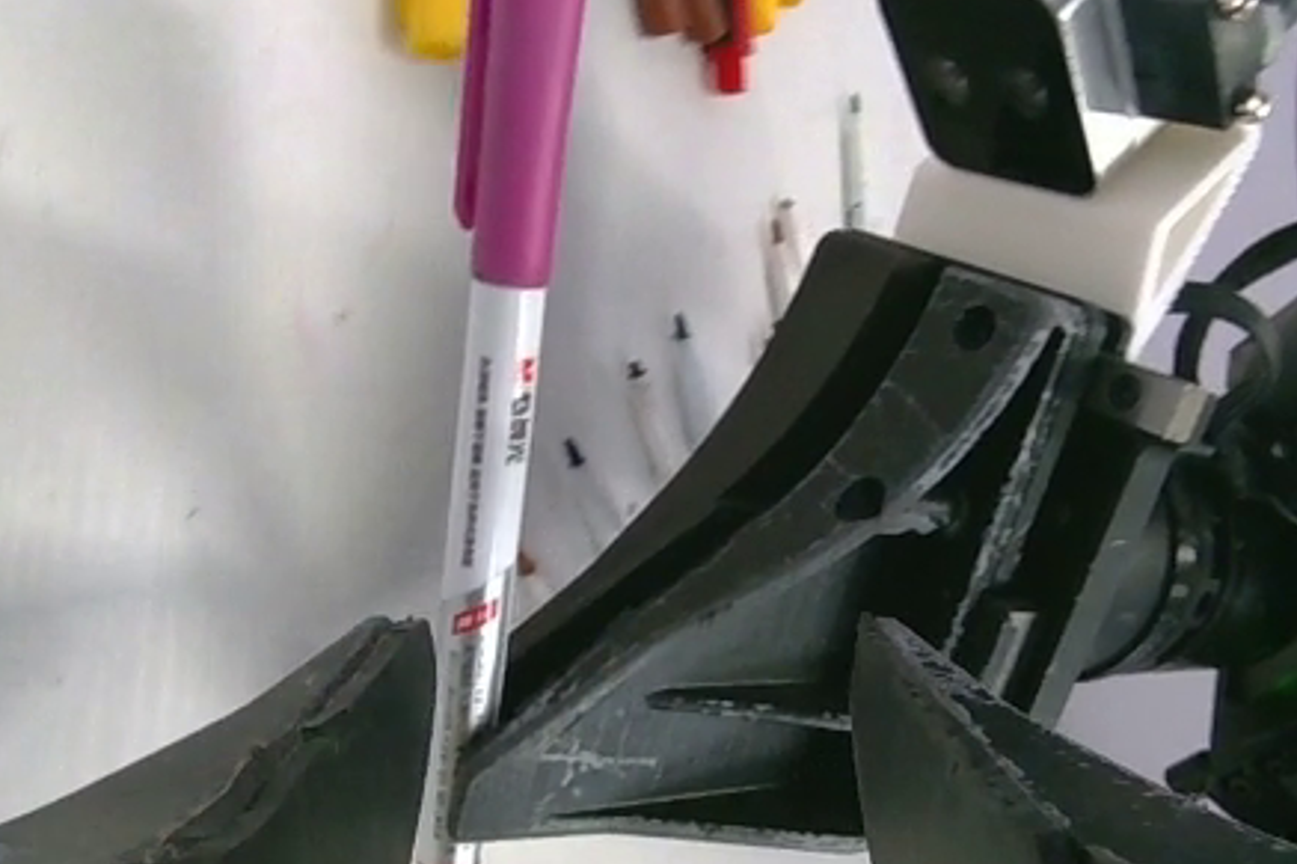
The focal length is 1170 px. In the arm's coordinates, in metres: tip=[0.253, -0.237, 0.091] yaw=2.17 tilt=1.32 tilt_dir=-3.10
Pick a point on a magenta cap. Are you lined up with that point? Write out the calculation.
Magenta cap: at (529, 1)
Where the gripper would land, going straight down: (231, 635)
Offset right in the image ≈ -0.026 m (measured in the arm's xy plane; from this camera angle, the point appears right of the landing spot)
Offset up in the image ≈ 0.074 m
Image right, in the arm's axes = (cos(yaw), sin(yaw)) = (cos(2.17), sin(2.17)) = (-0.564, 0.826)
Image up, in the arm's axes = (-sin(yaw), cos(yaw)) = (-0.826, -0.564)
Move = offset right × image right + offset up × image up = -0.026 × (-0.564, 0.826) + 0.074 × (-0.826, -0.564) = (-0.046, -0.063) m
Goal = tip + move = (0.253, -0.237) + (-0.046, -0.063) = (0.207, -0.300) m
Distance to move = √((-0.046)² + (-0.063)²) = 0.078 m
Lined up (within 0.02 m)? 0.078 ≥ 0.02, so no
